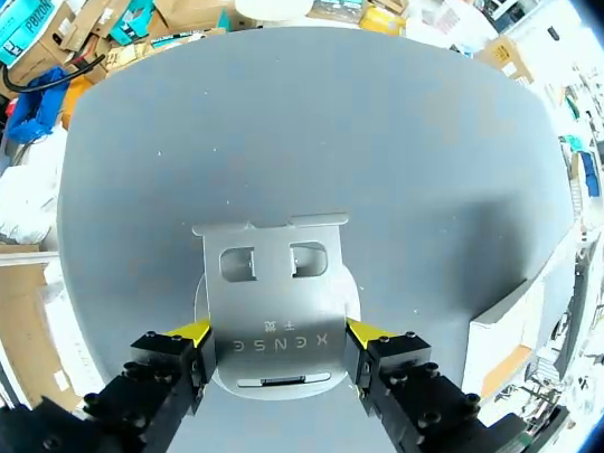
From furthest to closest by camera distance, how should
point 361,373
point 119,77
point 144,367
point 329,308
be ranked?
point 119,77 > point 329,308 > point 361,373 > point 144,367

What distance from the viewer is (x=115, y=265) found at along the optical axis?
0.18 metres

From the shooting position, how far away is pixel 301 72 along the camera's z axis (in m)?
0.23

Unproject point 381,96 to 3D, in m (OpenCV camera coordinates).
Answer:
(0.097, -0.153, 0.238)

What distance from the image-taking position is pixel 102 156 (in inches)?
7.24

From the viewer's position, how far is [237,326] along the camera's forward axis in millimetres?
93

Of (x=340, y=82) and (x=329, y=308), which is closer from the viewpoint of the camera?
(x=329, y=308)

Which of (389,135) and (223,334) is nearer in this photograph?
(223,334)

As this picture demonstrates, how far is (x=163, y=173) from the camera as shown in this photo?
0.20 meters

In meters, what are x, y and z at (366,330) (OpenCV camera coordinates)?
(0.029, 0.045, 0.093)

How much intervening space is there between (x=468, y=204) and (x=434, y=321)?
0.15 m

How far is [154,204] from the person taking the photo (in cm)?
19.3

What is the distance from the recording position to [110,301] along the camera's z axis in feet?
0.58

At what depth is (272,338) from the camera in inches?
3.74

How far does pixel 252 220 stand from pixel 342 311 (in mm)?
130

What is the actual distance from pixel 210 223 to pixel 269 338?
13.7cm

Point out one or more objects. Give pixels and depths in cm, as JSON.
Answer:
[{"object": "phone stand", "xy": [279, 292], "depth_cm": 9.7}]

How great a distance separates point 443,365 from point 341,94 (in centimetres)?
35.7
